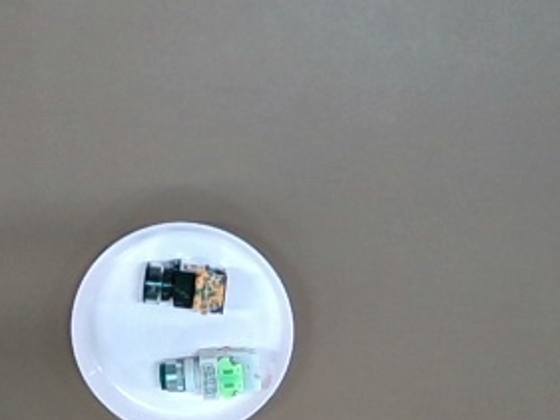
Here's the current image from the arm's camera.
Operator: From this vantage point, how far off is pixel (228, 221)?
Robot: around 64.1 centimetres
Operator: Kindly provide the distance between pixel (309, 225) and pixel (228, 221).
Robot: around 6.8 centimetres
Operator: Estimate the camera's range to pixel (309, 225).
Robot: around 64.5 centimetres
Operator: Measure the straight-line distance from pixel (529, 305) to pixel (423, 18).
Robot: around 25.3 centimetres
